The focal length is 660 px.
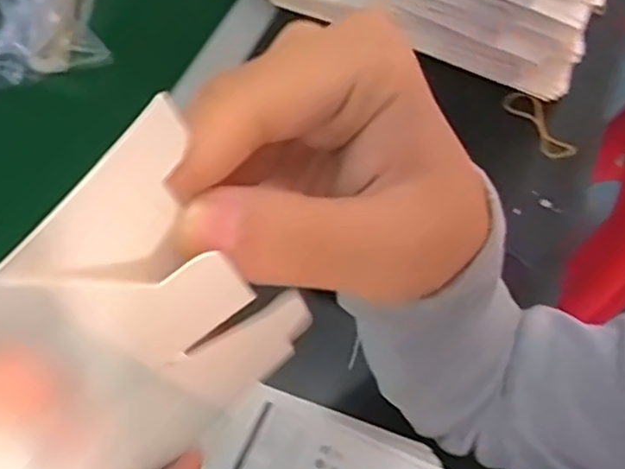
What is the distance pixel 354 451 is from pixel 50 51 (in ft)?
1.326

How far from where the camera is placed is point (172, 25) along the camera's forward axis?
1.972ft

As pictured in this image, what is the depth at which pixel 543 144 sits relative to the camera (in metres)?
0.540

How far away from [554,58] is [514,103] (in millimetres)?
54

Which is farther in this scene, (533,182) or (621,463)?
(533,182)

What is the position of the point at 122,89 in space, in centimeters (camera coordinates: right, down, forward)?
(-16.8, -12.8, 58.4)

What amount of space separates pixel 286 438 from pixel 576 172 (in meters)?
0.328

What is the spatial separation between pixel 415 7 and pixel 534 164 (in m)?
0.157

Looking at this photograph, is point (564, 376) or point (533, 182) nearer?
point (564, 376)

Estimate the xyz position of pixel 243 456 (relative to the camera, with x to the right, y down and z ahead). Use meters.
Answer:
(-0.037, 0.118, 0.353)

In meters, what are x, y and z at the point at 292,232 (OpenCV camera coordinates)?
(-0.004, 0.000, 0.137)

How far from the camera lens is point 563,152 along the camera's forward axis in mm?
538

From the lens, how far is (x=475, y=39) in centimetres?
53.6

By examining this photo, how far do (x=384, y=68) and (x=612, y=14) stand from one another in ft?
5.318

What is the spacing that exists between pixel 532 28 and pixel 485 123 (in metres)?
0.080

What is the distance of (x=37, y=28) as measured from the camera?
54.8cm

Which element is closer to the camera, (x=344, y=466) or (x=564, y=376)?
(x=564, y=376)

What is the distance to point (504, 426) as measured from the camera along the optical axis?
330 mm

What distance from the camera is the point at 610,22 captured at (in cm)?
154.7

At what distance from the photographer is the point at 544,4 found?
1.514 feet

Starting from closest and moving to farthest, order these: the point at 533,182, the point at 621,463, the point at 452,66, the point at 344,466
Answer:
the point at 621,463 < the point at 344,466 < the point at 533,182 < the point at 452,66

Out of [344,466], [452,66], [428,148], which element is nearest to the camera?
[428,148]

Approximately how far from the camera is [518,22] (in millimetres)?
492
